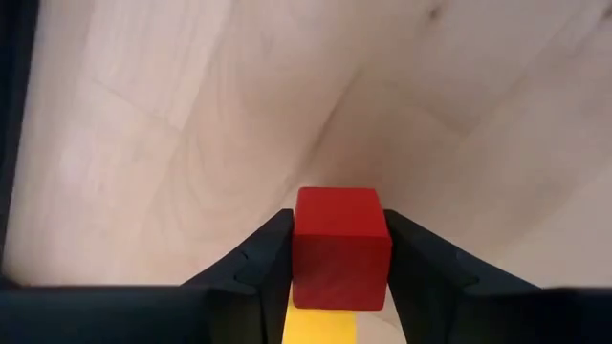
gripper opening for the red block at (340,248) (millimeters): 27
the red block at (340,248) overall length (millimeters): 38
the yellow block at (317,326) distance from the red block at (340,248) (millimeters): 36
